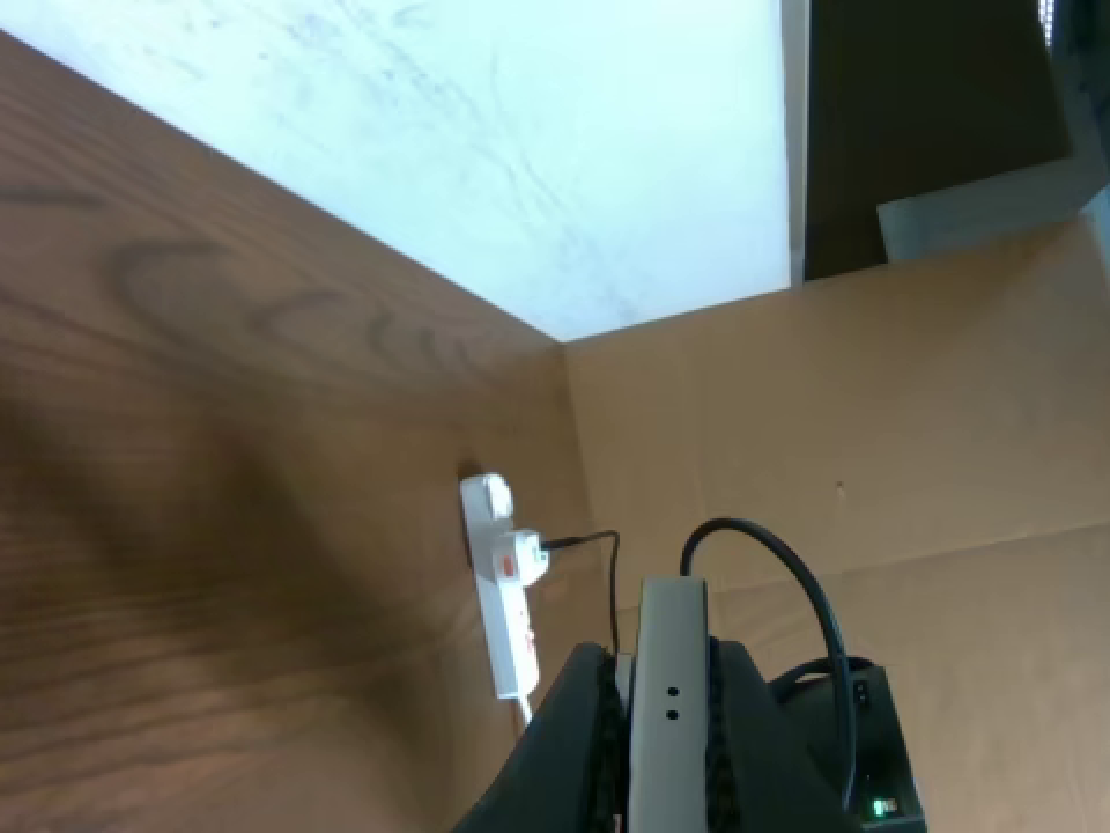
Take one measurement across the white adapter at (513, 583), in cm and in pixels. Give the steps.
Real span ≈ 20.3 cm
Opposite edges: (494, 475), (533, 687)
Apparent span = √((533 − 494)² + (687 − 475)²) = 216 px
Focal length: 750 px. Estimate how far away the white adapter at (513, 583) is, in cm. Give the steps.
Depth = focal length × real span / apparent span = 750 × 20.3 / 216 = 70.5 cm
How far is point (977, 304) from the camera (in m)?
1.033
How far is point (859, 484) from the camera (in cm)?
105.1
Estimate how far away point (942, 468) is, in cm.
102.7
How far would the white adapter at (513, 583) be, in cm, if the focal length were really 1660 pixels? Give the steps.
Depth = focal length × real span / apparent span = 1660 × 20.3 / 216 = 156.0 cm
